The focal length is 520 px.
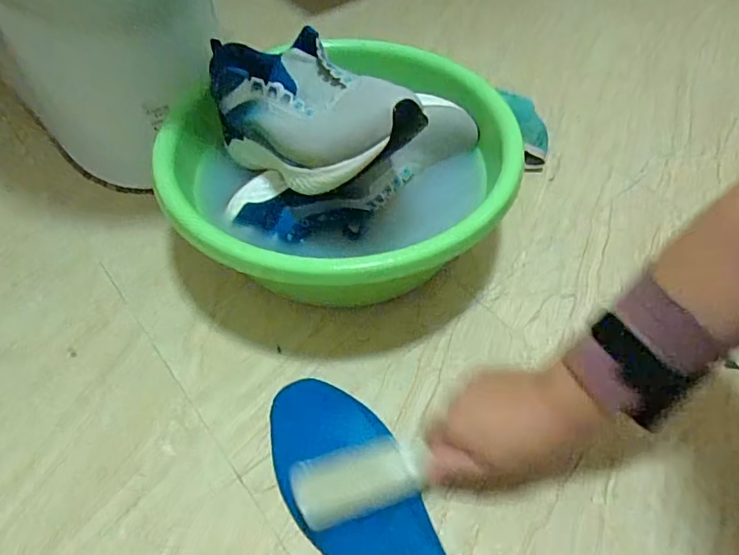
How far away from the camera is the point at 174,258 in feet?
1.92

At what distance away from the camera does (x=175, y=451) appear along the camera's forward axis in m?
0.47

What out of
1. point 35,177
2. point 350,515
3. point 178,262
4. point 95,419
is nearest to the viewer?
point 350,515

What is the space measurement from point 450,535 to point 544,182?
0.45m

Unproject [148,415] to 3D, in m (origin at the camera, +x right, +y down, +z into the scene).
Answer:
(-0.205, 0.129, 0.487)

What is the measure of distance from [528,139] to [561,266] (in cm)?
17.9

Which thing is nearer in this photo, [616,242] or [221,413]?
[221,413]

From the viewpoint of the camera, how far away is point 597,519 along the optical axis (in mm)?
437

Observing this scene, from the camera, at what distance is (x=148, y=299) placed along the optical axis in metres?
0.56

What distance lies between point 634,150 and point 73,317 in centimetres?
75.5

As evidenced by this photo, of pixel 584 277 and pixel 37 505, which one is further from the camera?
pixel 584 277

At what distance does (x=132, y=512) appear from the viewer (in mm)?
437

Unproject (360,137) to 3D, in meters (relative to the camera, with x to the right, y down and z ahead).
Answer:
(-0.008, -0.113, 0.421)

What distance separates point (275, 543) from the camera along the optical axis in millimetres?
425

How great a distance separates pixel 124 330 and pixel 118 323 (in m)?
0.01

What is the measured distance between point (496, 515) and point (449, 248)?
8.99 inches

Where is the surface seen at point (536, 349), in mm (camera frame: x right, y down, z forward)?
(168, 73, 527)

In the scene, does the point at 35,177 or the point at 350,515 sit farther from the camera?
the point at 35,177

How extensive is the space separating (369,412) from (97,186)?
45.7 cm

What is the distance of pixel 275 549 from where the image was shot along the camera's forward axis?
422 mm

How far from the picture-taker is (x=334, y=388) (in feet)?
1.65

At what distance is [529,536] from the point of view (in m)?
0.43

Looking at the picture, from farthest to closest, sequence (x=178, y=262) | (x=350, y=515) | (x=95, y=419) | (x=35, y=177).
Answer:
(x=35, y=177)
(x=178, y=262)
(x=95, y=419)
(x=350, y=515)
